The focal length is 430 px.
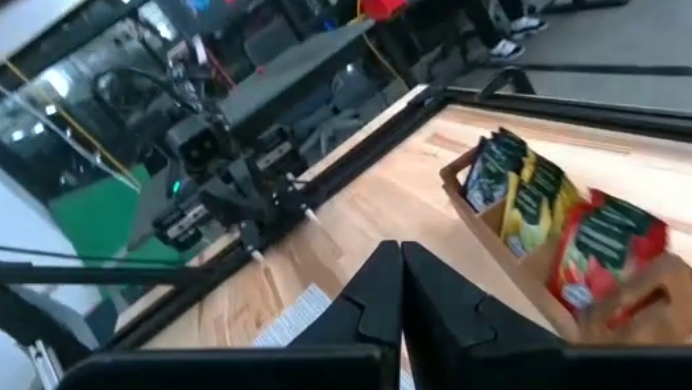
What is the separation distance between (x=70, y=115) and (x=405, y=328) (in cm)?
354.2

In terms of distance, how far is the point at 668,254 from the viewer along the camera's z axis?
246mm

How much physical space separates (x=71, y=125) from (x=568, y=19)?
142.08 inches

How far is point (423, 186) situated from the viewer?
0.59 metres

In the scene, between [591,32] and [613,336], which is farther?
[591,32]

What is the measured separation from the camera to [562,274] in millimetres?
302

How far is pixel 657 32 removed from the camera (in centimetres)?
215.4

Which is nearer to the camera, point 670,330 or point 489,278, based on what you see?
point 670,330

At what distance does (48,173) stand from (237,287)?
3.07 m

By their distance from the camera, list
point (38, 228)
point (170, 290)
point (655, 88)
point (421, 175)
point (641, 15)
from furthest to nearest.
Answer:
1. point (38, 228)
2. point (641, 15)
3. point (655, 88)
4. point (170, 290)
5. point (421, 175)

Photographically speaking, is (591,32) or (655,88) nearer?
(655,88)

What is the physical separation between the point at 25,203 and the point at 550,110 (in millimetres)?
3320

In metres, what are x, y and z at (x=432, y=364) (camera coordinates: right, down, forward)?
(0.015, 0.030, 0.075)

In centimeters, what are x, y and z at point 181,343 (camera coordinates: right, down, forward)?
(-23.8, 21.4, 62.7)

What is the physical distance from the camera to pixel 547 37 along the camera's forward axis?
2925 mm

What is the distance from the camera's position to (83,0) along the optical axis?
9.338 ft

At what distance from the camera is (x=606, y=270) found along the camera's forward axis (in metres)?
0.27

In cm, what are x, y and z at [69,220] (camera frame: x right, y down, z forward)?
(-184.7, 17.1, 289.1)

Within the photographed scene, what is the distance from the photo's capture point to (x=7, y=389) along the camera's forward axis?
2.21m

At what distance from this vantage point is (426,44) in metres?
3.16

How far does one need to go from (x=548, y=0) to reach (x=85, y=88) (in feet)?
11.82

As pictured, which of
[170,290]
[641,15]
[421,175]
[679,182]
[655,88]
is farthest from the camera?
[641,15]

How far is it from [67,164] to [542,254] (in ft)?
11.40
